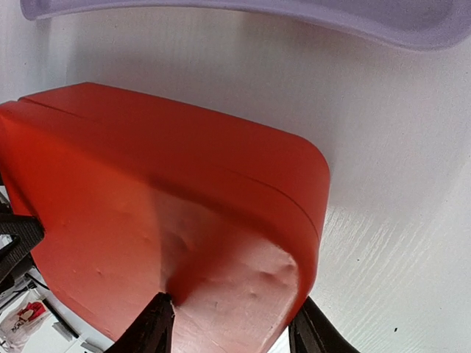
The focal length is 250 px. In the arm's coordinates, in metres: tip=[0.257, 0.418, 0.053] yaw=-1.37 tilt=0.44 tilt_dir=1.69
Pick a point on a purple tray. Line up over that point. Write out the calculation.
Purple tray: pixel (417, 25)
Spot straight below the gripper: (228, 305)
Error right in the picture ≈ 0.058 m
Error up in the picture ≈ 0.112 m
Picture right, in the arm's axes = (cos(yaw), sin(yaw)) = (cos(-1.37), sin(-1.37)) = (0.199, -0.980)
Picture up, in the arm's axes = (-sin(yaw), cos(yaw)) = (0.980, 0.199)
Move = error right × picture right + error up × picture up = 0.058 × (0.199, -0.980) + 0.112 × (0.980, 0.199) = (0.121, -0.035) m
Goal = tip + move = (0.257, 0.418) + (0.121, -0.035) = (0.378, 0.383) m
Length of the move = √(0.121² + (-0.035)²) = 0.126 m
Lined up to begin with (within 0.02 m)? 0.126 ≥ 0.02, so no
